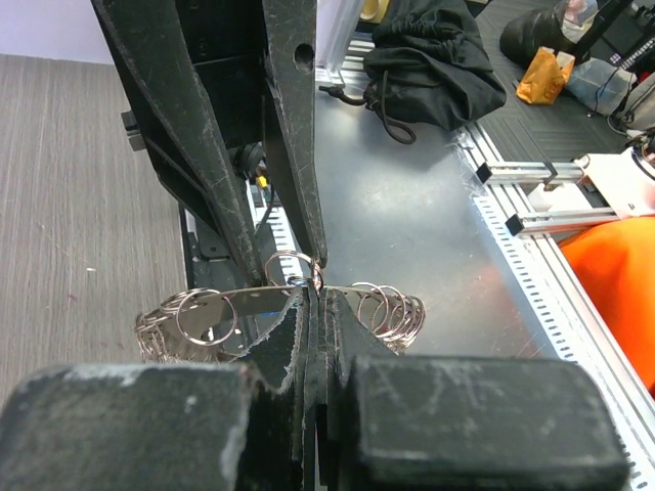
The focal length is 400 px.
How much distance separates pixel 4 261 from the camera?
407 millimetres

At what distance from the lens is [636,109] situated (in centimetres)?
301.9

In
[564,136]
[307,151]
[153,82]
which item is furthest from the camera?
[564,136]

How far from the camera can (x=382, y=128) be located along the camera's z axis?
27.79 inches

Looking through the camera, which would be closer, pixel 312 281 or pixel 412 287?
pixel 312 281

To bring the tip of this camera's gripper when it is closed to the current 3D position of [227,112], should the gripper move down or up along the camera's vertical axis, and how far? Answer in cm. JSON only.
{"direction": "up", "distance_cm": 7.6}

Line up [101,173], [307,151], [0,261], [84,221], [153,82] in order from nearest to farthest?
[153,82] → [307,151] → [0,261] → [84,221] → [101,173]

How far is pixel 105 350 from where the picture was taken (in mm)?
391

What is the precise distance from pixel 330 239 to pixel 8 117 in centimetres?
43.4

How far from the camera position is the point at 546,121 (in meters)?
2.774

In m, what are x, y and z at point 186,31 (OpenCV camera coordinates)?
(-0.050, -0.076, 0.141)

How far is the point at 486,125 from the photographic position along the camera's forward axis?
2.752 ft

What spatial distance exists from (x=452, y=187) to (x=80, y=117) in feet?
1.863

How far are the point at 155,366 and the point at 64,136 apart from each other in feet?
1.944

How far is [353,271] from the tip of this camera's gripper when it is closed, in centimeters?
38.0

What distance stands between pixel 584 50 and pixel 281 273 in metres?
3.394

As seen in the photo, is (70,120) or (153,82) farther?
(70,120)

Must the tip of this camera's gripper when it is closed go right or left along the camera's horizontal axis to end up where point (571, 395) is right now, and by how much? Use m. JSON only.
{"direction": "right", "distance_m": 0.023}

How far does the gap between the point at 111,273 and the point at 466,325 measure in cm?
43.9

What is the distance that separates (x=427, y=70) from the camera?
26.96 inches

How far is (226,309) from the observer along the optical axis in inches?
6.32

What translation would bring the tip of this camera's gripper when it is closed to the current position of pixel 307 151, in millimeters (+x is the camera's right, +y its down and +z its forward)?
(-5, -54, 2)

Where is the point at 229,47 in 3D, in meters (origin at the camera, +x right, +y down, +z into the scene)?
(-0.037, -0.076, 0.151)

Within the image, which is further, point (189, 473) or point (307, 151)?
point (307, 151)

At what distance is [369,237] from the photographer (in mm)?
566

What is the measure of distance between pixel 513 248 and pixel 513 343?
17.2 centimetres

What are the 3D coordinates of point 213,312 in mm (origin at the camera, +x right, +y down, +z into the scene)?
(-46, 26, 159)
